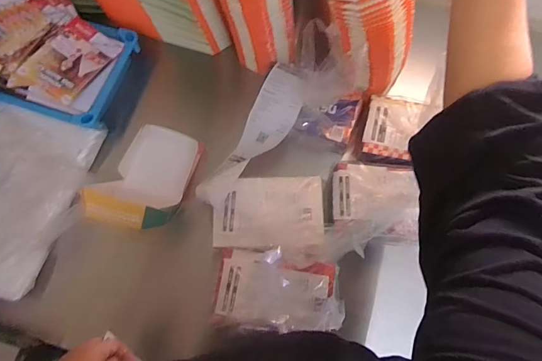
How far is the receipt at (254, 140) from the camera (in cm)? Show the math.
Endpoints: (296, 75), (214, 206)
True size ~ 26.6 cm
Apparent size = sqrt((296 - 214)**2 + (206 - 75)**2) = 155 px
Focal length ~ 370 px
Depth = focal length * true size / apparent size = 370 * 26.6 / 155 = 63.5 cm
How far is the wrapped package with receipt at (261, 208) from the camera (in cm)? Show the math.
Endpoints: (212, 214), (323, 212)
True size ~ 17.6 cm
Apparent size = sqrt((323 - 212)**2 + (214 - 212)**2) = 111 px
Depth = focal length * true size / apparent size = 370 * 17.6 / 111 = 58.7 cm
